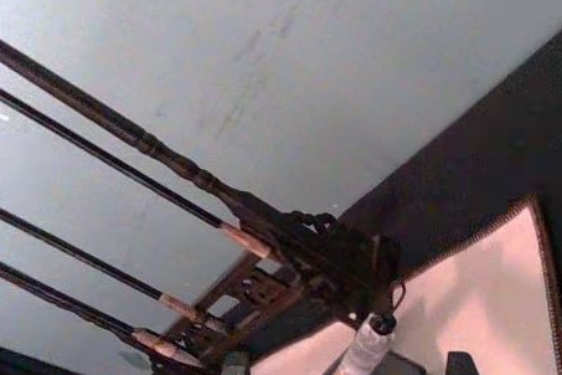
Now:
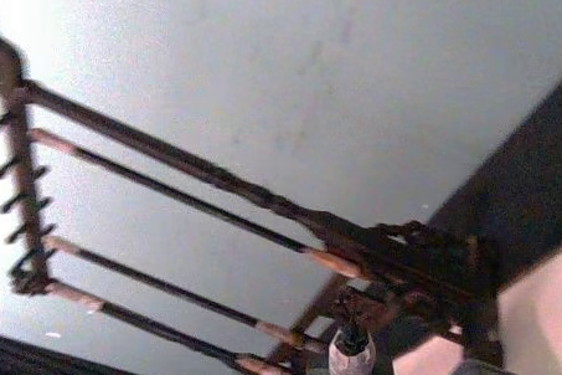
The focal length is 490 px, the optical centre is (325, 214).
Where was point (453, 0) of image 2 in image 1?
[388, 17]
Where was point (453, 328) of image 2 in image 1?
[351, 314]
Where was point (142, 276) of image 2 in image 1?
[43, 235]
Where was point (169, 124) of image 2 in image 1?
[90, 86]
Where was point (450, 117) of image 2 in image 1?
[371, 124]
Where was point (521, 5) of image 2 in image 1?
[446, 34]
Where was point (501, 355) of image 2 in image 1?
hidden
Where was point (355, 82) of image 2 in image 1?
[287, 76]
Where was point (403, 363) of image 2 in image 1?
[301, 344]
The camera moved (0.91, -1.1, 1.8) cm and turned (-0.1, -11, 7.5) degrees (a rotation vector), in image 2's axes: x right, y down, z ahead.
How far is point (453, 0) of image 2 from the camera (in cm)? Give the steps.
Same point in image 1: (388, 17)
Lens distortion: small
With the camera's turn undone = (388, 17) rotated by (0.1, 11, -7.5) degrees = (459, -5)
Disparity in x = 459 - 453 = 6 px, too small to triangulate
Depth ≈ 35.2 cm
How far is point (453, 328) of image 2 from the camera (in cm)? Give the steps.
Same point in image 1: (351, 314)
Lens distortion: small
With the camera's turn undone = (351, 314) rotated by (0.1, 11, -7.5) degrees = (461, 306)
Disparity in y = 306 - 328 = -22 px
Pixels from centre = 306 - 214 = 92 px
Depth = (focal length × move down - pixels from centre × move ahead) / disparity = (490 × (-1.1) - 92 × 1.8) / (-22) = (-539 - 165.6) / (-22) = -704.6 / (-22) = 32.0 cm
